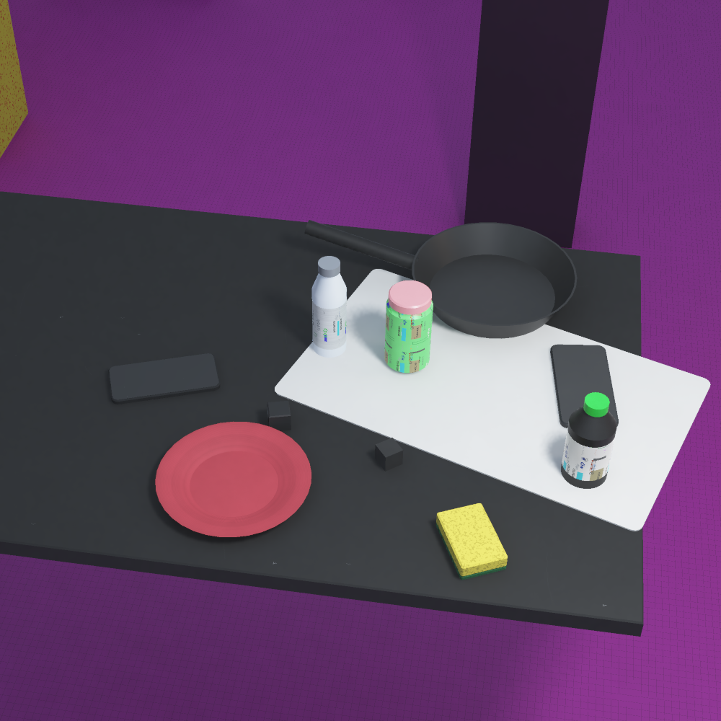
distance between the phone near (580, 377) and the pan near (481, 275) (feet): 0.8
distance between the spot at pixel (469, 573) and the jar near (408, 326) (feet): 1.2
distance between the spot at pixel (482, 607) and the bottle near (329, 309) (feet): 1.5
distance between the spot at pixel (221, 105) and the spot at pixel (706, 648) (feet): 7.0
